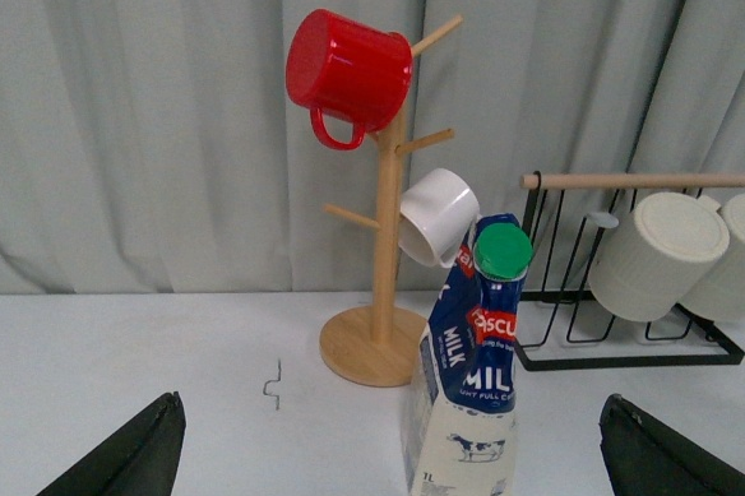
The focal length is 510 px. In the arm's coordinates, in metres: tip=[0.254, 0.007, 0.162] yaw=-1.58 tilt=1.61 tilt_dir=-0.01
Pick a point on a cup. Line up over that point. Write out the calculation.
Cup: pixel (350, 72)
Where the gripper would land: below the picture
Error right in the picture ≈ -0.002 m
Error up in the picture ≈ 0.284 m
Picture right, in the arm's axes = (cos(yaw), sin(yaw)) = (cos(-1.58), sin(-1.58)) = (-0.009, -1.000)
Picture up, in the arm's axes = (-sin(yaw), cos(yaw)) = (1.000, -0.009)
Move = error right * picture right + error up * picture up = -0.002 * (-0.009, -1.000) + 0.284 * (1.000, -0.009) = (0.284, -0.001) m
Target = tip + move = (0.254, 0.007) + (0.284, -0.001) = (0.538, 0.006) m
Length of the move = sqrt(0.284^2 + (-0.001)^2) = 0.284 m
Lined up before the move (within 0.02 m)? 0.284 >= 0.02, so no
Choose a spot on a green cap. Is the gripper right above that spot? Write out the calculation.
Green cap: pixel (503, 244)
Where the gripper would land: below the picture
Error right in the picture ≈ 0.081 m
Error up in the picture ≈ 0.174 m
Picture right, in the arm's axes = (cos(yaw), sin(yaw)) = (cos(-1.58), sin(-1.58)) = (-0.009, -1.000)
Picture up, in the arm's axes = (-sin(yaw), cos(yaw)) = (1.000, -0.009)
Move = error right * picture right + error up * picture up = 0.081 * (-0.009, -1.000) + 0.174 * (1.000, -0.009) = (0.173, -0.083) m
Target = tip + move = (0.254, 0.007) + (0.173, -0.083) = (0.427, -0.076) m
Length of the move = sqrt(0.173^2 + (-0.083)^2) = 0.192 m
Lined up (within 0.02 m)? 0.192 >= 0.02, so no
